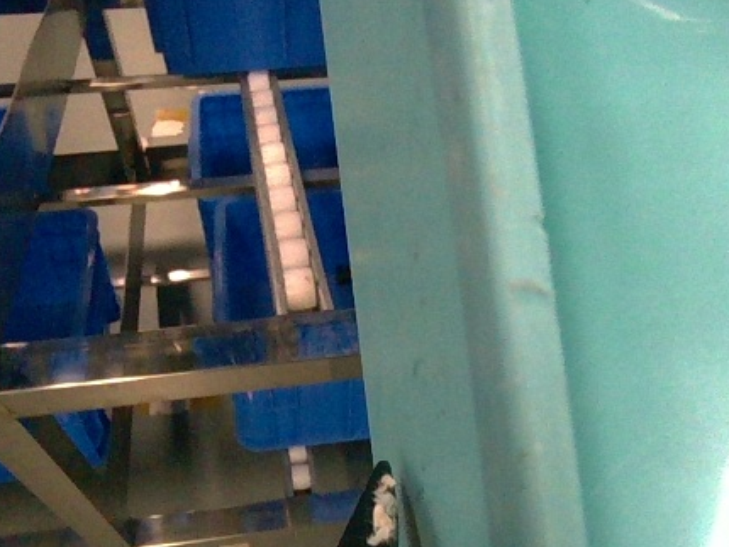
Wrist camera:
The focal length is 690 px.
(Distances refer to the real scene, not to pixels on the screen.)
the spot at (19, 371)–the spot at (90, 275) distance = 0.41 metres
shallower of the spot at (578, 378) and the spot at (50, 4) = The spot at (578, 378)
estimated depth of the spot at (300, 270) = 0.51 metres
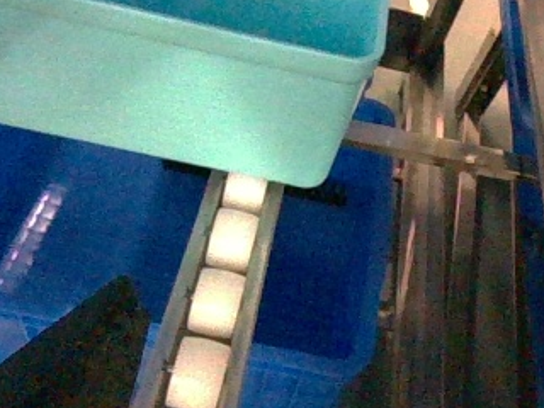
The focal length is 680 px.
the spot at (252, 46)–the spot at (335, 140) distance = 0.07 metres
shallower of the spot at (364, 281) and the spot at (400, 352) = The spot at (364, 281)
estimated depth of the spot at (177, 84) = 0.31 metres
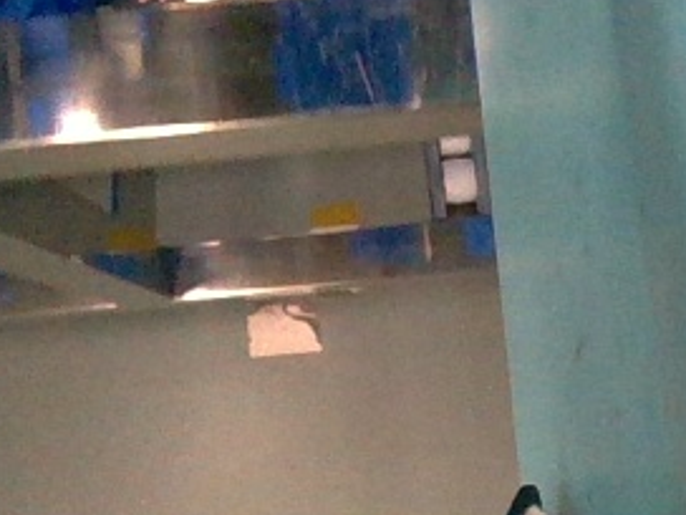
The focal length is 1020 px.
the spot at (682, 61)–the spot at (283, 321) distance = 0.85 metres
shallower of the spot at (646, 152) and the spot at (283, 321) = The spot at (646, 152)
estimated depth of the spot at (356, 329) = 0.90 metres
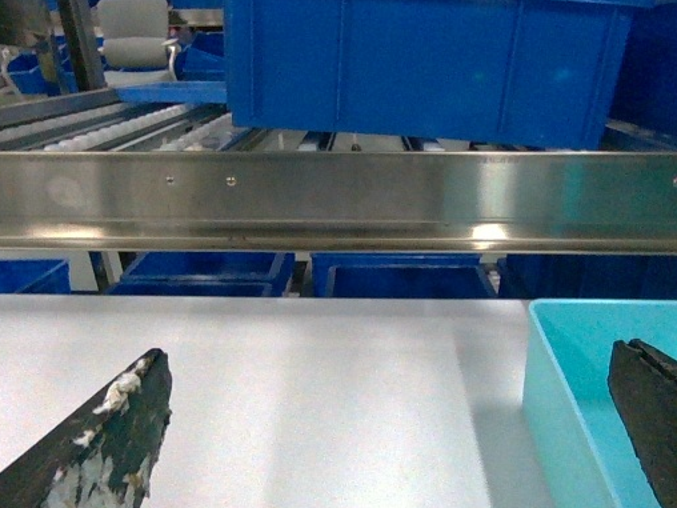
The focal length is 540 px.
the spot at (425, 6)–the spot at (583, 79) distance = 0.19 metres
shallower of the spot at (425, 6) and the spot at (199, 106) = The spot at (425, 6)
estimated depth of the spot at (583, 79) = 0.59 metres
